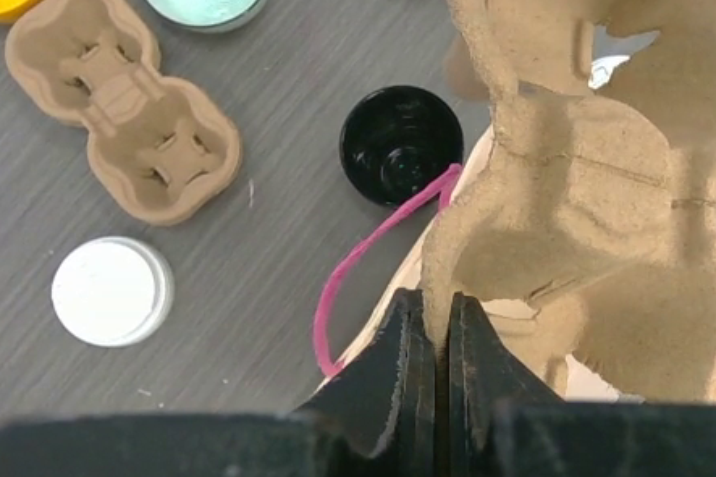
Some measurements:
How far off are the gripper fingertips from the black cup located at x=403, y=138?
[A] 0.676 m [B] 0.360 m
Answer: B
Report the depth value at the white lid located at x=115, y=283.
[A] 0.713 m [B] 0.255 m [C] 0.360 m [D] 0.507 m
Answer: D
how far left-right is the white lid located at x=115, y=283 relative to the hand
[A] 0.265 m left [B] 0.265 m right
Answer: A
